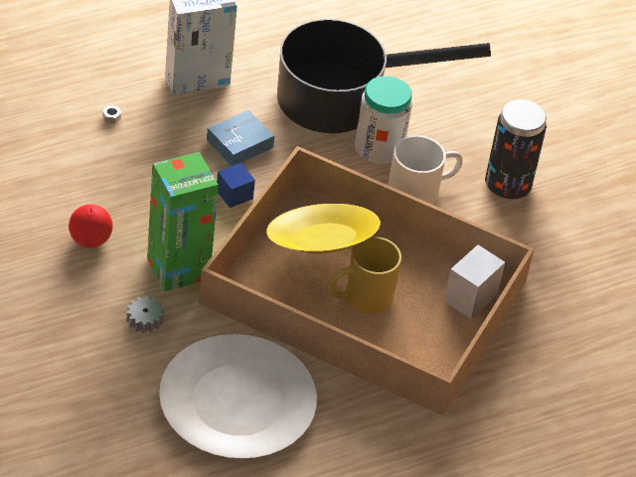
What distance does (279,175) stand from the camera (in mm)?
3299

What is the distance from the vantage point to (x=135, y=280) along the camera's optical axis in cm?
322.5

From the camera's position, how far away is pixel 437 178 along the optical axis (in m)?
3.35

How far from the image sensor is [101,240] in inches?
127.34

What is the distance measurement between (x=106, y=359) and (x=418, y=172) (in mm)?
568

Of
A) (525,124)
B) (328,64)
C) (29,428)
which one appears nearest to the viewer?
(29,428)

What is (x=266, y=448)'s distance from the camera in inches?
118.94

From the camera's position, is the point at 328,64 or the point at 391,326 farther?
the point at 328,64

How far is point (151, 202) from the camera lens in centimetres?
316.1

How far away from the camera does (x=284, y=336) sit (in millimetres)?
3161

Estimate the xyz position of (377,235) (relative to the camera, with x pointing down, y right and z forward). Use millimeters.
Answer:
(-5, 90, 3331)

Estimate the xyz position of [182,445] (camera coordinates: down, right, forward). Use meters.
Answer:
(0.288, -0.189, 3.028)

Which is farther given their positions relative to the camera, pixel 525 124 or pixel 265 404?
pixel 525 124

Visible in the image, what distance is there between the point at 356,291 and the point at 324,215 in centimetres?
14.8

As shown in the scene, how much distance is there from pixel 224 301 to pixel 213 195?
17.1 cm

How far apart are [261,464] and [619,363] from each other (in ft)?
1.87

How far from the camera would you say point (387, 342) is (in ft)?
10.46
